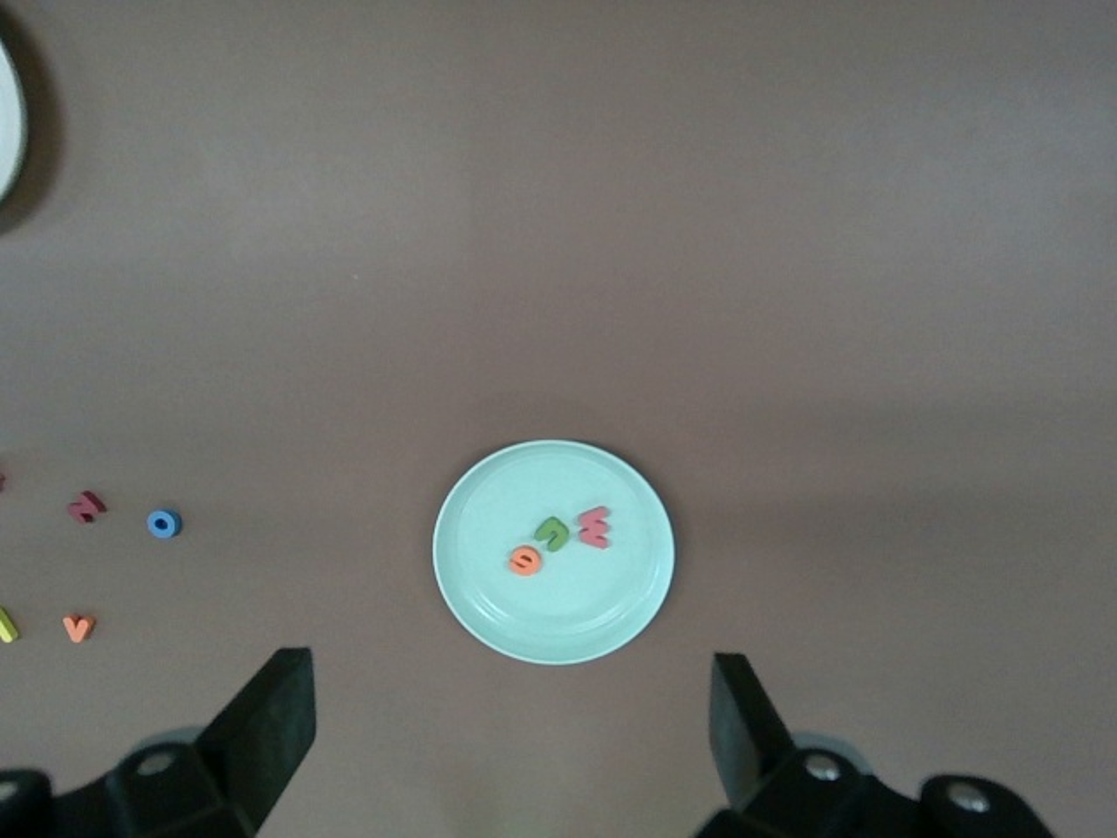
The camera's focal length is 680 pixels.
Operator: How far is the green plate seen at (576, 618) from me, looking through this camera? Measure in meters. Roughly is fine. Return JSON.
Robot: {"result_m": 0.59}
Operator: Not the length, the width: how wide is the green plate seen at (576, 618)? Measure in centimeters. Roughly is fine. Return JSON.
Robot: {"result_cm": 20}
